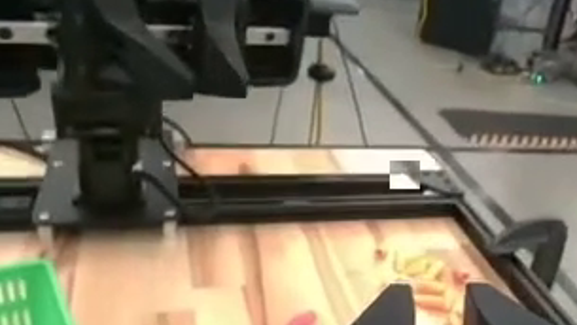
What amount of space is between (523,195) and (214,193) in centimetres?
218.2

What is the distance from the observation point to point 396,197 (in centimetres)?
68.5

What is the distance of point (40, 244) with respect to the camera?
58.0 cm

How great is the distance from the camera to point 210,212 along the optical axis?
0.629 metres

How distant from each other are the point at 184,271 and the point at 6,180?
209 millimetres

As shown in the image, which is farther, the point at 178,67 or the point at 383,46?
the point at 383,46

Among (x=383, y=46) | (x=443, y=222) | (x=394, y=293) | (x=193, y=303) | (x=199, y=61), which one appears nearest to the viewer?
(x=394, y=293)

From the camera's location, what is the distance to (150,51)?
29.9 cm

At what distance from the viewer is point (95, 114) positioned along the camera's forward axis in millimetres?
547

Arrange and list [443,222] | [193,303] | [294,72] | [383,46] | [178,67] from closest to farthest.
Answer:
[178,67] < [294,72] < [193,303] < [443,222] < [383,46]

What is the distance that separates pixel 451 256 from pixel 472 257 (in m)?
0.022

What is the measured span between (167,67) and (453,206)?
0.464m

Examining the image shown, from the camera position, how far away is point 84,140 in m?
0.576

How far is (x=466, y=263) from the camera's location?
0.597m

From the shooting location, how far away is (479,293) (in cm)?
9.5

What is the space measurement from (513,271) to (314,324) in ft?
0.688

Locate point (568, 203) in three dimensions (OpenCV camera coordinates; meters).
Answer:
(1.221, 0.174, 2.517)

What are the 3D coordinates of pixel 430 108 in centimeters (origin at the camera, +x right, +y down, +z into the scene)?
(81.5, -30.8, 344.4)

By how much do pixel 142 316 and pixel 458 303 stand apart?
0.266m

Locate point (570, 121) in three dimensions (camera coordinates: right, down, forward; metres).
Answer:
(1.690, -0.250, 3.483)

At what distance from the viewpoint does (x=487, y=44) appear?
4.463 meters

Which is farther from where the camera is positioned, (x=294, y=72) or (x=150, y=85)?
(x=294, y=72)

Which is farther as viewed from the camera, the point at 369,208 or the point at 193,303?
the point at 369,208
